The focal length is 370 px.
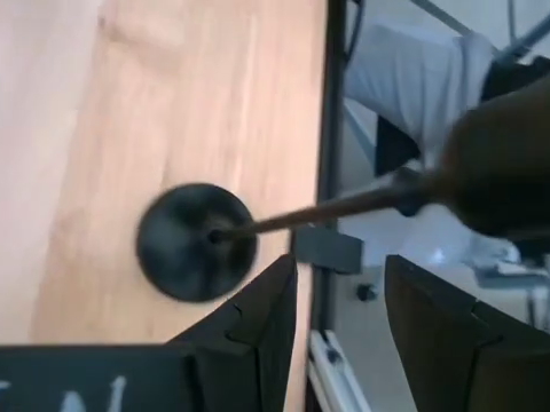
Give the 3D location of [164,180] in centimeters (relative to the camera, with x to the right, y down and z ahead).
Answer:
(-6.3, -1.5, 22.2)

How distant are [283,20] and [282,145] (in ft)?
0.329

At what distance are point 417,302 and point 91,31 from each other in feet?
0.741

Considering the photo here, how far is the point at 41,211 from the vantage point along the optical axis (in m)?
0.192

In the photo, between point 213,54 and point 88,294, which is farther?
point 213,54

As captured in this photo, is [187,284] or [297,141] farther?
[297,141]

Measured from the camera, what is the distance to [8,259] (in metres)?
0.182

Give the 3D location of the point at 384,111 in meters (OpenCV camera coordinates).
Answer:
(0.233, -0.200, 0.769)

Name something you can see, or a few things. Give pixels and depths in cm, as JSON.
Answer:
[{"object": "black candle stick holder", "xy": [194, 239], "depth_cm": 21.7}]

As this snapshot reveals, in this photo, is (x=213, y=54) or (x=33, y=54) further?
(x=213, y=54)

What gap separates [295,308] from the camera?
98 millimetres

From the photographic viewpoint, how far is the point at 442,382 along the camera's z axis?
2.65 inches

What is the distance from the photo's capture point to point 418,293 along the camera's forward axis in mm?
77

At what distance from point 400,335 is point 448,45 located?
30.98 inches

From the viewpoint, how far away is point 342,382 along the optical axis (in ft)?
0.734

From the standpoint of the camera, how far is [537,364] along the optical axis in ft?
0.140

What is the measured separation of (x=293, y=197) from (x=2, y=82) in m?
0.170

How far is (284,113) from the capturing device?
0.881 feet
